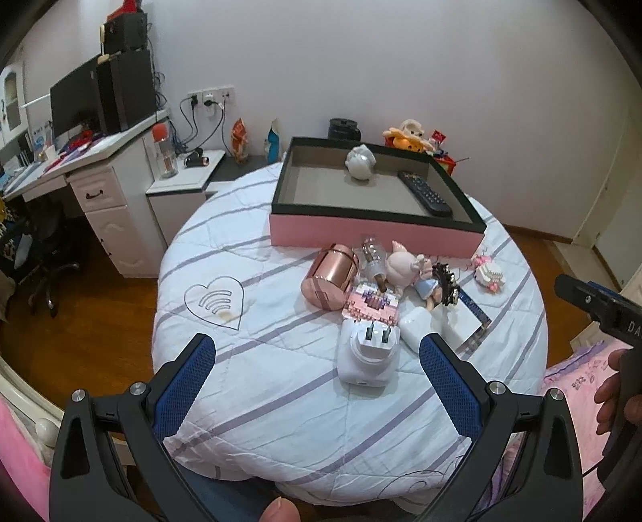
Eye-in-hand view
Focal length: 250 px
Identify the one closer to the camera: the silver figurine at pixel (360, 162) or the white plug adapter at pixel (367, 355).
white plug adapter
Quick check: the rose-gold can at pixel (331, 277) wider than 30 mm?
Yes.
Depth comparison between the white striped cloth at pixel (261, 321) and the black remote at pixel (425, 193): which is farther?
black remote
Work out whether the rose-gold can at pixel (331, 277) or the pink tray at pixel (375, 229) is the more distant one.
pink tray
